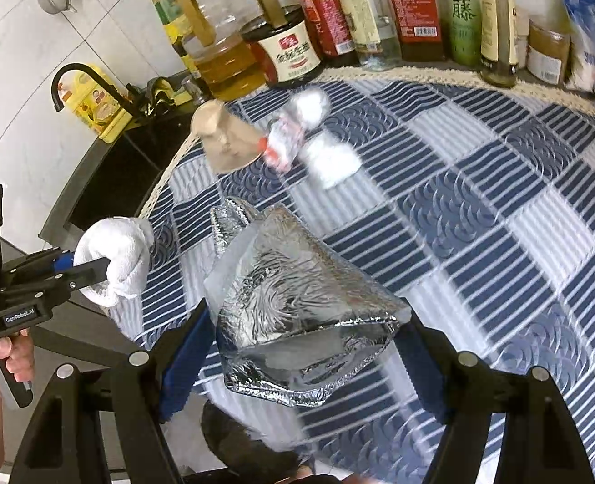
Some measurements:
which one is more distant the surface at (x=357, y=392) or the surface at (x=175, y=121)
Farther: the surface at (x=175, y=121)
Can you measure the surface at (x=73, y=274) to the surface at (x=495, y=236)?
My estimate is 33.3 centimetres.
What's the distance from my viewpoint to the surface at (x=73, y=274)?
Close to 16.3 centimetres.
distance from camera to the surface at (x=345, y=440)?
16.2 centimetres.
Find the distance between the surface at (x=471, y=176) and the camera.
Its depth is about 21.5 centimetres.
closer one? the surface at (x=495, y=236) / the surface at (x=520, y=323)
The surface at (x=520, y=323) sits closer.
